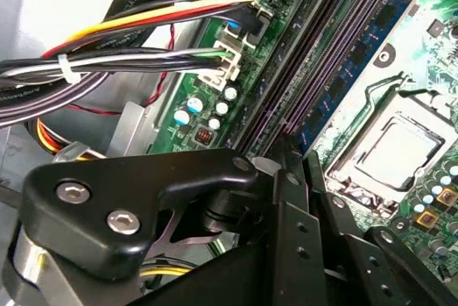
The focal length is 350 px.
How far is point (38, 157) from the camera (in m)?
0.17
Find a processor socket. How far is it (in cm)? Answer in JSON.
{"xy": [405, 136], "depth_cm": 18.4}
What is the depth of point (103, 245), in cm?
6.7
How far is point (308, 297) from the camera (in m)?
0.07
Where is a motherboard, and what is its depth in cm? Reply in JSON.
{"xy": [412, 81], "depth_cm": 17.3}
